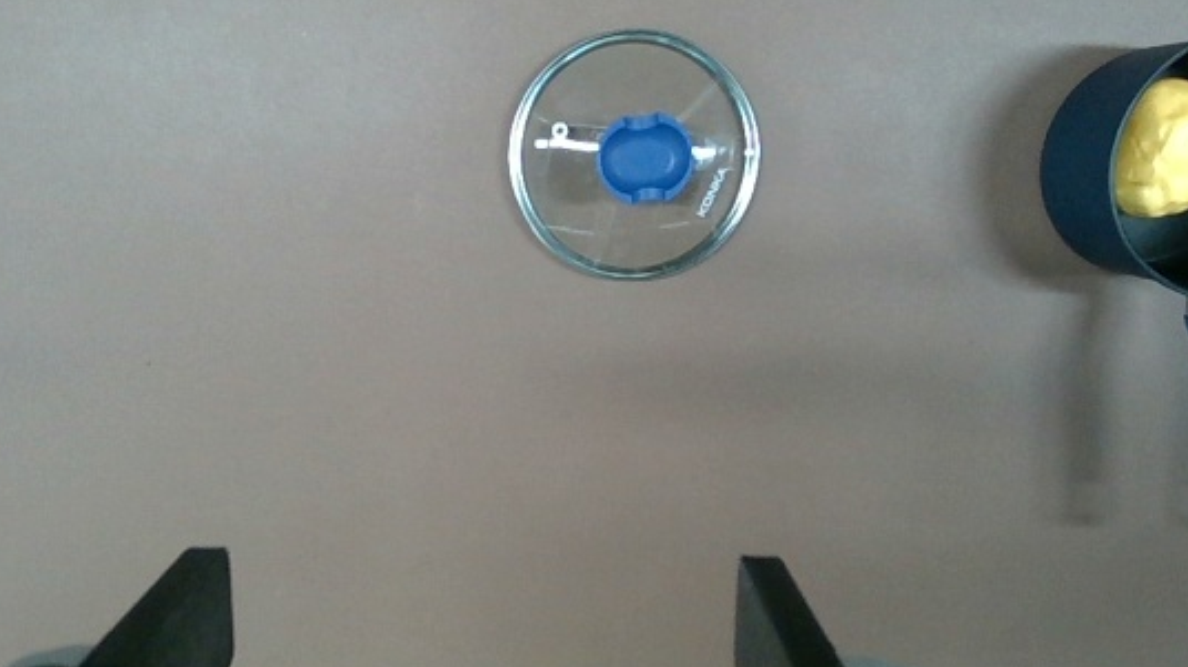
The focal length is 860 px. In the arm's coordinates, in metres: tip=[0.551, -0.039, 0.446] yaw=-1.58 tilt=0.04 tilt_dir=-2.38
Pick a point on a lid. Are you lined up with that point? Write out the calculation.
Lid: pixel (635, 158)
Going straight down, the gripper lands at: (509, 295)
Offset right in the picture: about 0.084 m
Offset up in the picture: about 0.094 m
Picture right, in the arm's axes = (cos(yaw), sin(yaw)) = (cos(-1.58), sin(-1.58)) = (-0.009, -1.000)
Picture up, in the arm's axes = (-sin(yaw), cos(yaw)) = (1.000, -0.009)
Move = offset right * picture right + offset up * picture up = 0.084 * (-0.009, -1.000) + 0.094 * (1.000, -0.009) = (0.093, -0.085) m
Target = tip + move = (0.551, -0.039) + (0.093, -0.085) = (0.644, -0.124) m
Distance to move = sqrt(0.093^2 + (-0.085)^2) = 0.126 m
Lined up (within 0.02 m)? 0.126 >= 0.02, so no
